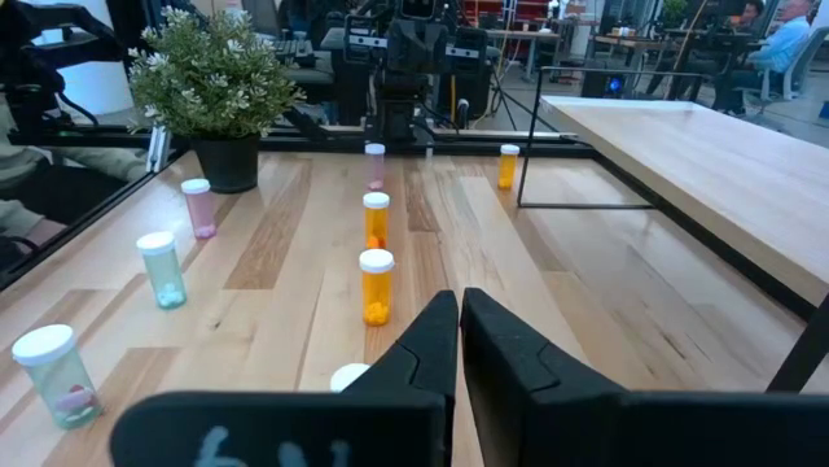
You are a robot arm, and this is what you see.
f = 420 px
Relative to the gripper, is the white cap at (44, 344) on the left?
yes

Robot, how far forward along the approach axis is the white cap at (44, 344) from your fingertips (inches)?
approximately 3.9 in

